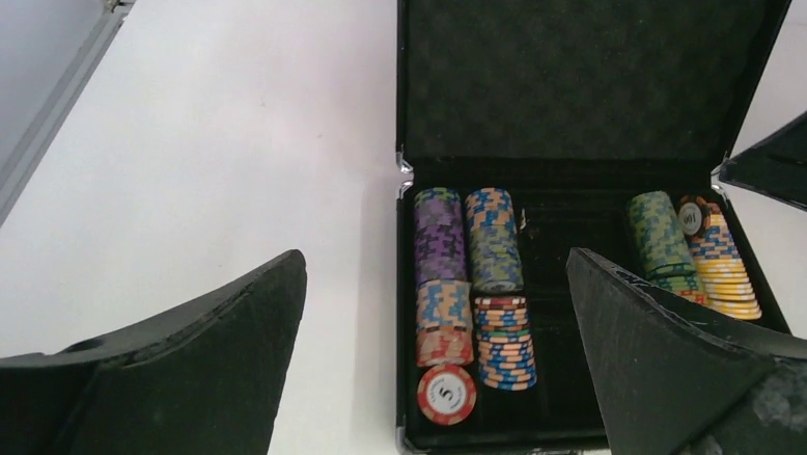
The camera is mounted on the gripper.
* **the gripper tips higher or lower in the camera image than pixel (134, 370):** higher
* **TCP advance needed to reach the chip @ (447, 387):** 18mm
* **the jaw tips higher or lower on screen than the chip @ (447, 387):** higher
